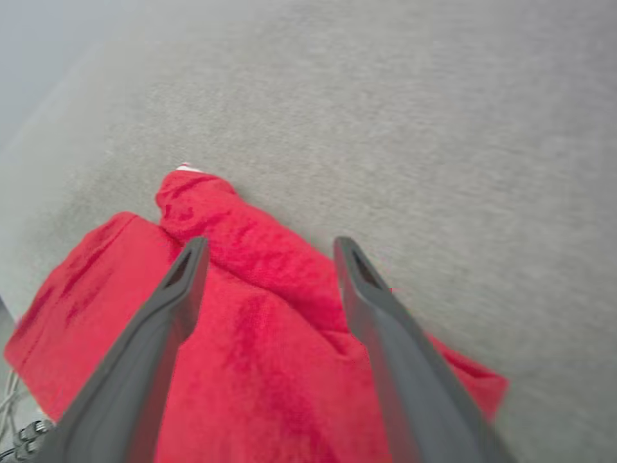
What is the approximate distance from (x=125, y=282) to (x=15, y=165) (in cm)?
32.5

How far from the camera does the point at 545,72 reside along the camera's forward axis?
0.188m

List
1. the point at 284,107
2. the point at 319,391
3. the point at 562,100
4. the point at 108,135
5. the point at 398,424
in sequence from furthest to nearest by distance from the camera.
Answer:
the point at 108,135
the point at 284,107
the point at 562,100
the point at 319,391
the point at 398,424

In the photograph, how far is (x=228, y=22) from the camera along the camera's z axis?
12.52 inches

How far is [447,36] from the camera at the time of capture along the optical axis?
0.722 ft

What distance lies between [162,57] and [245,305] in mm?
319

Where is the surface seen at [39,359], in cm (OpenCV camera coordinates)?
(-15.4, 7.5, 15.9)

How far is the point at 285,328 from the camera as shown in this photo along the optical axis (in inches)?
5.37

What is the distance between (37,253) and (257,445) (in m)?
0.274

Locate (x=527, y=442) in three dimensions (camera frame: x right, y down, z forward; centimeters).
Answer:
(8.2, 7.9, 12.4)

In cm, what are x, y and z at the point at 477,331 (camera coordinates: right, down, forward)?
(7.1, 4.2, 14.2)

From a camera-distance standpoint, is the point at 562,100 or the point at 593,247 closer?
the point at 593,247

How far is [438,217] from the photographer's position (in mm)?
166

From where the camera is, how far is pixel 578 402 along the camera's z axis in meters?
0.124

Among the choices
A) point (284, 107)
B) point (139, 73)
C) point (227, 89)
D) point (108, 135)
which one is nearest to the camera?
point (284, 107)

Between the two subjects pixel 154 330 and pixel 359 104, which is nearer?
pixel 154 330

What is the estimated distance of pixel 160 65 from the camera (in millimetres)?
317

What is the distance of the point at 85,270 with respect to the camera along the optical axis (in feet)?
0.572

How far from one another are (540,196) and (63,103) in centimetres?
49.3

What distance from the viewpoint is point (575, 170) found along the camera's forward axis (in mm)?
159

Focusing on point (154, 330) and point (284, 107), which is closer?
point (154, 330)

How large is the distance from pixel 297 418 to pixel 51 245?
26.7 centimetres

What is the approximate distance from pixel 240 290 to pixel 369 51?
0.647 feet
